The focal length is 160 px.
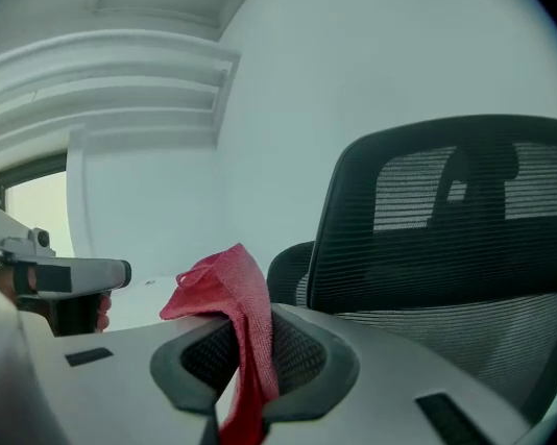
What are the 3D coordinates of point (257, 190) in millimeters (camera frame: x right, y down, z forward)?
(-109, -168, 800)

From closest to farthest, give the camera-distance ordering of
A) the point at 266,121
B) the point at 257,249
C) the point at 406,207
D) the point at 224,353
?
1. the point at 224,353
2. the point at 406,207
3. the point at 266,121
4. the point at 257,249

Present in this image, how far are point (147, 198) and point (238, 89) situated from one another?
888 mm

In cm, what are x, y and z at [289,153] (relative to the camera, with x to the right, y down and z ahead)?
(4.7, -27.7, 60.9)

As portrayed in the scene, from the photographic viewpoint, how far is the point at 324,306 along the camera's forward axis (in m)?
0.12

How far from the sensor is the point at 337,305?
12.2 cm

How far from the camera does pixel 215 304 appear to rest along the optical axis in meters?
0.08

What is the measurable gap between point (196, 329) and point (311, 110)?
0.65m

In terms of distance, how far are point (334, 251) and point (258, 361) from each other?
0.09m

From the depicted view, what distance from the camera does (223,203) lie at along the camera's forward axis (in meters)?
1.12

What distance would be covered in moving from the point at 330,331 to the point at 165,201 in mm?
1122

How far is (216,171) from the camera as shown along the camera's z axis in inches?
43.53

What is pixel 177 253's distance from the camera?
89.5 cm

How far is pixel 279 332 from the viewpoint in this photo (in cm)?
8.1

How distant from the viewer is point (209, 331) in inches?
2.39

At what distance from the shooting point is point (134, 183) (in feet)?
2.42

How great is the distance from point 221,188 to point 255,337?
3.790 feet

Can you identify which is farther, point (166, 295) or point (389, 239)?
point (166, 295)

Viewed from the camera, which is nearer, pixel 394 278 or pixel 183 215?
pixel 394 278

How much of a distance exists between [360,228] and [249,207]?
31.67 inches

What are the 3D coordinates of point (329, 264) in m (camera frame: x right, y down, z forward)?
(0.036, 0.029, 0.108)

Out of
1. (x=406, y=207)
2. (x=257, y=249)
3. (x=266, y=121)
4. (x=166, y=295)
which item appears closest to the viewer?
(x=406, y=207)

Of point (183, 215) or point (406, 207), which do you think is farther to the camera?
point (183, 215)
